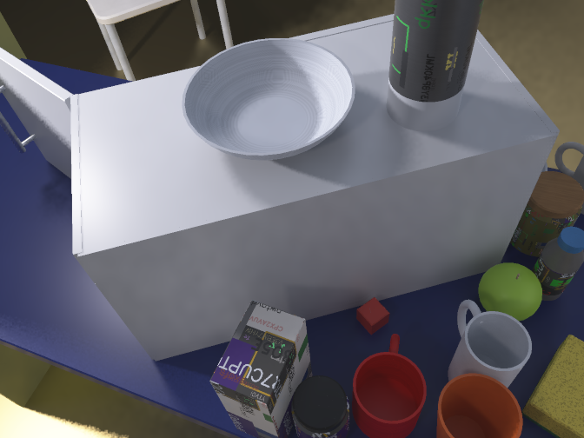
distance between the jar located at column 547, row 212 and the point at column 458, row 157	221 millimetres
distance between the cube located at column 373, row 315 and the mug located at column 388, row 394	97 millimetres
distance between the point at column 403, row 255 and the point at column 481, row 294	122 millimetres
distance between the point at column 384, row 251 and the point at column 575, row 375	257 millimetres
